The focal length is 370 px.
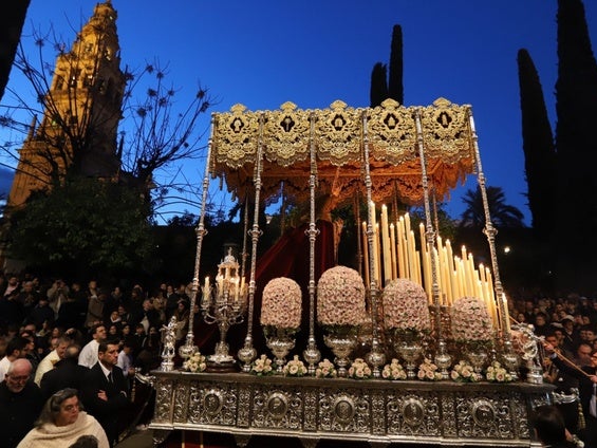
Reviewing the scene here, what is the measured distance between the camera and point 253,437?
4.14 metres

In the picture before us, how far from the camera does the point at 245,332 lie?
5201 mm

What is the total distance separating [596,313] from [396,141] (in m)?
9.46

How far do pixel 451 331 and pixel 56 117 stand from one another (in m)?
19.1

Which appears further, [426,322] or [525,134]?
[525,134]

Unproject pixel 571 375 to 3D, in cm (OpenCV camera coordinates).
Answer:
(413, 229, 542)

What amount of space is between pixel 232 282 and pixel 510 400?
339cm

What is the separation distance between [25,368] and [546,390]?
5107 mm

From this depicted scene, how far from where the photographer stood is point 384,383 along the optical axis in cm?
389

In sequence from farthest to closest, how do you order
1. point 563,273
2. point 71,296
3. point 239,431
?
point 563,273 → point 71,296 → point 239,431

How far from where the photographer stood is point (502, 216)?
96.5 feet

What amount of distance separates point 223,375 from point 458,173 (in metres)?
4.73

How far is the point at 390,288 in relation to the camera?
4.18 meters

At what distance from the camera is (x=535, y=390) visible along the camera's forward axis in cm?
369

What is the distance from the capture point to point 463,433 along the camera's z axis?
147 inches

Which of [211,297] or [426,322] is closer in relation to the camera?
[426,322]

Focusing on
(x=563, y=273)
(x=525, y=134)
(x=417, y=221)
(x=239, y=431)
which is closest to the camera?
(x=239, y=431)

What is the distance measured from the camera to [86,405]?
425 cm

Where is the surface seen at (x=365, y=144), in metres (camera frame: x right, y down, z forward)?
(0.92, -1.09, 5.01)

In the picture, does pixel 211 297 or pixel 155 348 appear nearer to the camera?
pixel 211 297

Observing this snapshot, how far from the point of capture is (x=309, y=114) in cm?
537

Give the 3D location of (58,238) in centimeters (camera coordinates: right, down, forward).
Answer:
(-827, 49, 1318)

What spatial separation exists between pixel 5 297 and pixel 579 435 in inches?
465
